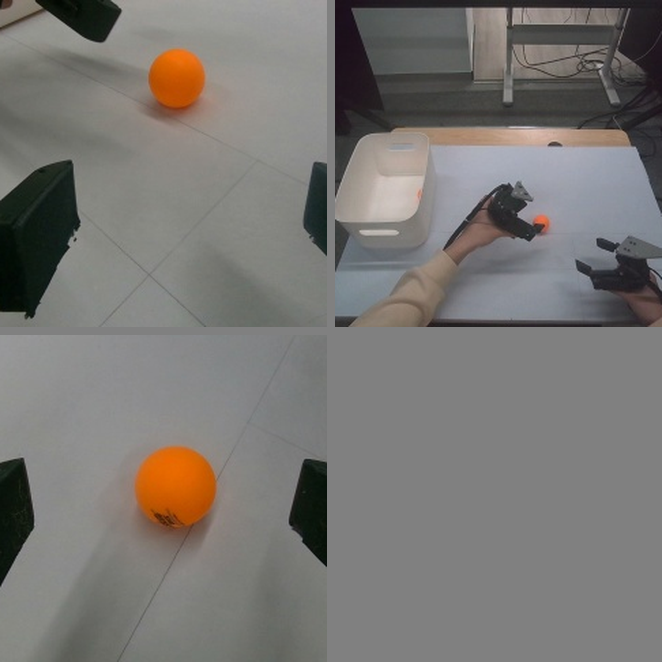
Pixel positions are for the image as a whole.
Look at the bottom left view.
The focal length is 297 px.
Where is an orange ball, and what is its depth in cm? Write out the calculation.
Location: (176, 485)
Opposite edges: (135, 487), (215, 487)
Apparent size = 215 - 135 = 80 px
Actual size ≈ 3.8 cm
Distance from the camera = focal length * actual size / apparent size = 297 * 3.8 / 80 = 14.1 cm
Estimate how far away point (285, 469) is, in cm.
18.1
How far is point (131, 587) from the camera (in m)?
0.147
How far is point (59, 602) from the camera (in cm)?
14.2
